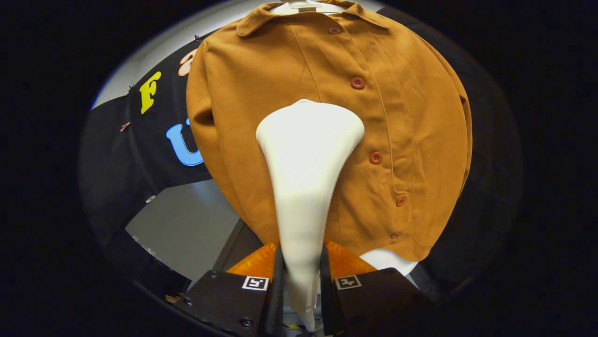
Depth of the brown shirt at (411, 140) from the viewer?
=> About 5.8 in
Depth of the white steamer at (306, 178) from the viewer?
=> About 4.5 in
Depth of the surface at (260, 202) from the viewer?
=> About 7.4 in
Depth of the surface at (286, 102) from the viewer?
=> About 5.8 in
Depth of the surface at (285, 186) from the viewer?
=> About 4.5 in
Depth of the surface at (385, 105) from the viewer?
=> About 5.3 in
